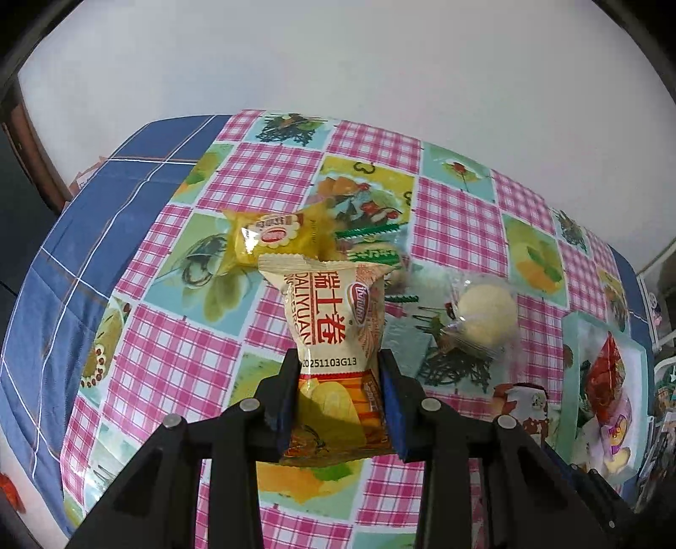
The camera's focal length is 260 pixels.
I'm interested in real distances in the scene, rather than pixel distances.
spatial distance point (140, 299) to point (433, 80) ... 44.5 centimetres.
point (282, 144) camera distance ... 30.5 centimetres.
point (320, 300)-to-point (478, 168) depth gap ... 22.1 centimetres.
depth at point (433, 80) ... 24.9 centimetres.
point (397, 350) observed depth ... 18.5 centimetres.
